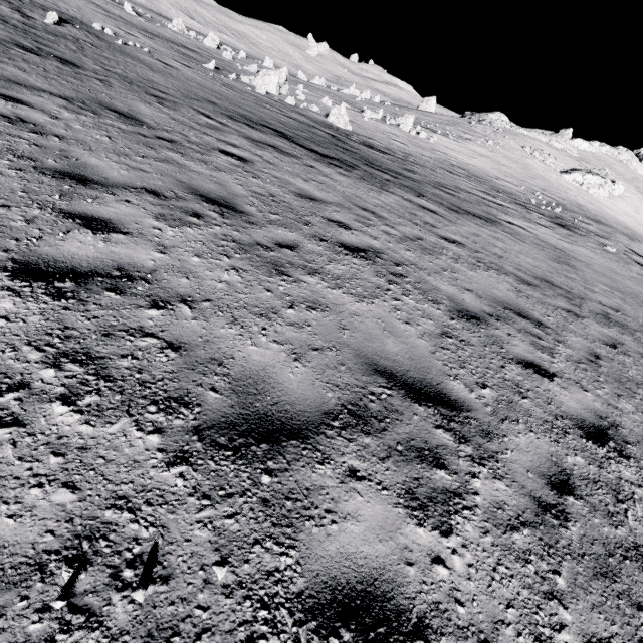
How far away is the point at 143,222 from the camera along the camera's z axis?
149 inches

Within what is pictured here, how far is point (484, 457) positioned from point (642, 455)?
2541 millimetres

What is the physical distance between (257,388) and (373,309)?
2.12 metres

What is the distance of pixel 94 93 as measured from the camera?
285 inches

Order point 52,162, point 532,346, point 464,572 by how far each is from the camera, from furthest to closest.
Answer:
point 532,346 > point 52,162 > point 464,572

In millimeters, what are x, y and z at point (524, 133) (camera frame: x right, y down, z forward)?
(37890, -35083, 59875)

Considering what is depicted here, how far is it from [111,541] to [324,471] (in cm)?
121

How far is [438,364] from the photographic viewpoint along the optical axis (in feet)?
12.2

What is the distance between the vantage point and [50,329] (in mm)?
2271

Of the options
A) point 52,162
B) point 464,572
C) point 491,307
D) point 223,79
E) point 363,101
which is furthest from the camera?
point 363,101

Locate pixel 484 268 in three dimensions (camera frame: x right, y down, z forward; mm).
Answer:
(3896, -1259, 7672)

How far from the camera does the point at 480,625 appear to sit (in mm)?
1808

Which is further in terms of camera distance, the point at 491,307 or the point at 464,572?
the point at 491,307

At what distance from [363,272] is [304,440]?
10.4 feet

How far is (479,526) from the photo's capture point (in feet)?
7.47

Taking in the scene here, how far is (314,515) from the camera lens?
1.94m

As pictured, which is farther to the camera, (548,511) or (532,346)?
(532,346)

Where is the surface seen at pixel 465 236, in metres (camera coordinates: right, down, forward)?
(4.36, -2.57, 9.72)

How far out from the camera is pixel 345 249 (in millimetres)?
5414

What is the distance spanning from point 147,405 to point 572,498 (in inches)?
140

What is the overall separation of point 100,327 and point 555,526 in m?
3.83

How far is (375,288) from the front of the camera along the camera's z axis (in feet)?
15.3
